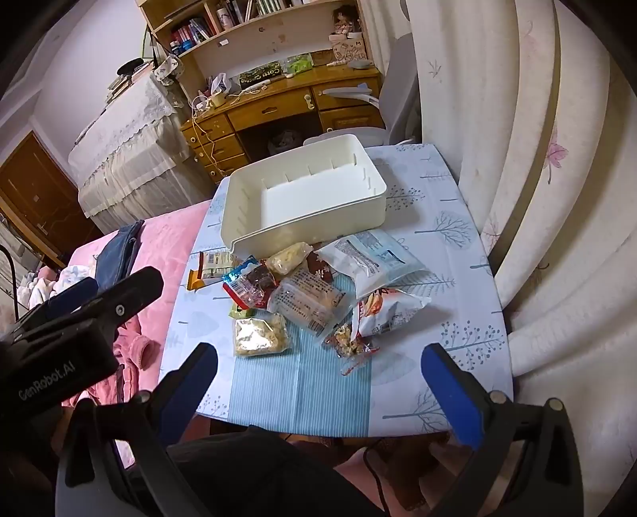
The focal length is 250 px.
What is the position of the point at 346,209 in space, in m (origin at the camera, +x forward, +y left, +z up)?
(0.398, -0.046, 0.108)

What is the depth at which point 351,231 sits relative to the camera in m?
0.453

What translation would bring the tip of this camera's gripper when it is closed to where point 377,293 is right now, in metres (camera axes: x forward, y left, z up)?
(0.192, -0.077, 0.010)

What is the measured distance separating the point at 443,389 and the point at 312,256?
0.368 meters

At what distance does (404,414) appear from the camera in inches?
11.30

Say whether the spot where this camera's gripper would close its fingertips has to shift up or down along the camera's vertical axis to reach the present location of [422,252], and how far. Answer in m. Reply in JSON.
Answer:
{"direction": "up", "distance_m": 0.074}

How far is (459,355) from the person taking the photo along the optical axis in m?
0.308

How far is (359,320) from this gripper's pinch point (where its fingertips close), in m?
0.221

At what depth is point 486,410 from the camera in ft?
0.202

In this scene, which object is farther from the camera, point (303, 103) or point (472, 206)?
point (303, 103)

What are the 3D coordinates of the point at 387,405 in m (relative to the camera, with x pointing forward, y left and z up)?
(0.300, -0.098, -0.187)

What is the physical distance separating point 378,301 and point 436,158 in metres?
0.457

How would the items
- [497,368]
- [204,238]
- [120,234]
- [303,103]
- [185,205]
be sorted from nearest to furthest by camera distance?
[497,368] → [204,238] → [120,234] → [303,103] → [185,205]

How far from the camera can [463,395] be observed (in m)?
0.073

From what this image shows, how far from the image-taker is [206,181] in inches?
59.95

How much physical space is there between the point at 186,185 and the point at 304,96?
970 millimetres

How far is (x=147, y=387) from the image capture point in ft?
1.778

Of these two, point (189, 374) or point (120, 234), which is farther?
point (120, 234)

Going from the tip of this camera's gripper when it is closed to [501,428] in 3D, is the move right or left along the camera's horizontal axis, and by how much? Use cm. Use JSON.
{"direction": "right", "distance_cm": 6.0}

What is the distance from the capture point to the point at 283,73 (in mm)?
1095

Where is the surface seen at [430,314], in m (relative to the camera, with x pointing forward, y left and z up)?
(0.352, -0.176, -0.064)

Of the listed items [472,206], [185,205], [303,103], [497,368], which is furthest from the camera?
[185,205]

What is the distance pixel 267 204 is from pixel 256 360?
366mm

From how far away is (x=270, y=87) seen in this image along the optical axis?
3.375ft

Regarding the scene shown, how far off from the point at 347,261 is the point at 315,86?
3.462 ft

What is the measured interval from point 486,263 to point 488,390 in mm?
223

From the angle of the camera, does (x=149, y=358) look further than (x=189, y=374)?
Yes
